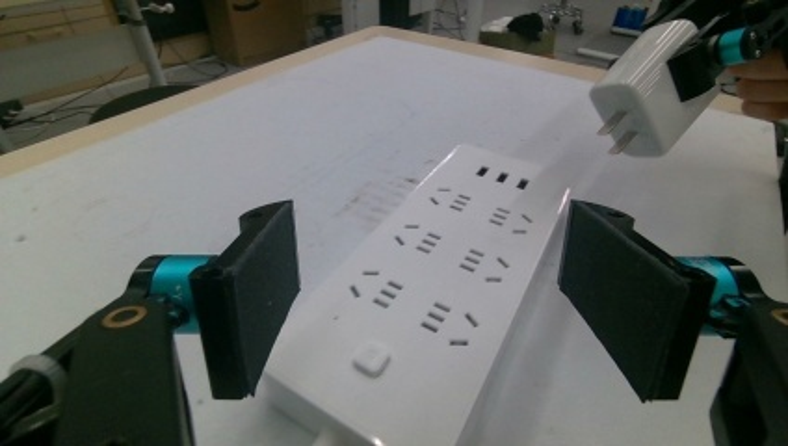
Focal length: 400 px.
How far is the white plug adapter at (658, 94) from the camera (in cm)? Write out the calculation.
True size ≈ 4.8 cm
Endpoints: (621, 57), (689, 125)
Size in the image = √((689 − 621)² + (125 − 57)²) = 96 px
Depth = focal length × true size ÷ size in the image = 400 × 4.8 ÷ 96 = 20.0 cm
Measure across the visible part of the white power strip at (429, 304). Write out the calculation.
True size ≈ 8.6 cm
Endpoints: (339, 268), (506, 336)
Size in the image = √((506 − 339)² + (336 − 268)²) = 180 px
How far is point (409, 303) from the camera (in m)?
0.19
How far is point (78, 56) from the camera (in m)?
1.44
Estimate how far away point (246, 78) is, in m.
0.50
